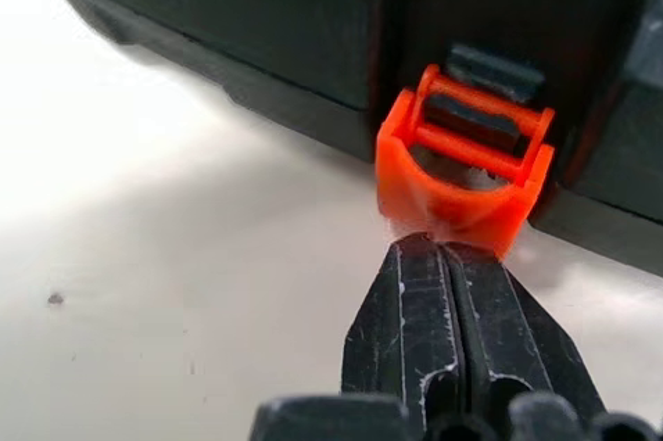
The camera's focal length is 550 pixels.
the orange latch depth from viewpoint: 3.4 inches
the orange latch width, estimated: 1.0 inches
